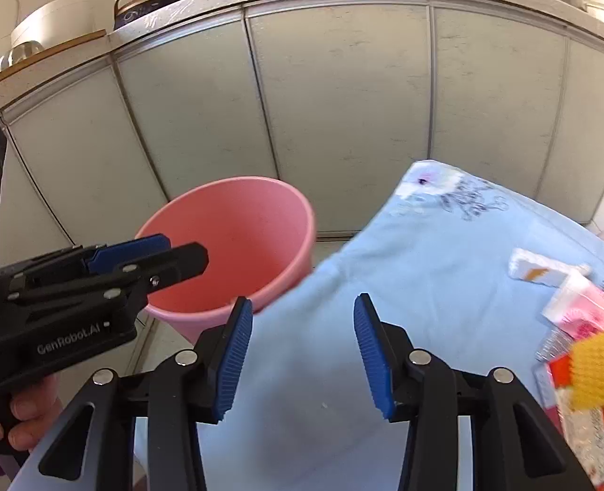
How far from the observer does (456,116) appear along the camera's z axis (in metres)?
0.58

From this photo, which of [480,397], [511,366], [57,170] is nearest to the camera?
[480,397]

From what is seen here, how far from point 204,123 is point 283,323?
2.049 ft

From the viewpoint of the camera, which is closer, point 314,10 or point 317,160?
point 314,10

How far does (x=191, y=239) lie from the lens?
40.0cm

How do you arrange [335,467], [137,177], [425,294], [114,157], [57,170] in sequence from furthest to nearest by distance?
[137,177] > [114,157] > [57,170] > [425,294] > [335,467]

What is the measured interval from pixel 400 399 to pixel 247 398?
156 mm

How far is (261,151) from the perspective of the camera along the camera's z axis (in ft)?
2.37

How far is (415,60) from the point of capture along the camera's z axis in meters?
0.50

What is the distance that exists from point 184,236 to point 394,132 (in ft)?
1.74

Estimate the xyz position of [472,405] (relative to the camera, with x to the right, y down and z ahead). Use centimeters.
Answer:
(4.8, 4.7, 6.4)

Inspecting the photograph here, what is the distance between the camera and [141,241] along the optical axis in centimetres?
17.3

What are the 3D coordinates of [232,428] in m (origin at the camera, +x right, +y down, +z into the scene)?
(-0.049, 0.131, 0.174)

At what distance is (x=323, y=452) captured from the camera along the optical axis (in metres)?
0.16

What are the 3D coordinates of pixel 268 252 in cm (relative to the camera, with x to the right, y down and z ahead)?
(-5.2, 1.0, 44.9)

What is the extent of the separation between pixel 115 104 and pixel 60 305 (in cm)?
75.8

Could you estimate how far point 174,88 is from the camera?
1.973ft

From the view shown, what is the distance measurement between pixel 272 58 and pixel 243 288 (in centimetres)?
48.6

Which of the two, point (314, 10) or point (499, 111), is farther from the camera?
point (499, 111)

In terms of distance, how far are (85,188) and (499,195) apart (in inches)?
30.44

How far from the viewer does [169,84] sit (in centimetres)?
59.2

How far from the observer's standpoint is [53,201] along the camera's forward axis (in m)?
0.43

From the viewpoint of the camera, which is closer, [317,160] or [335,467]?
[335,467]
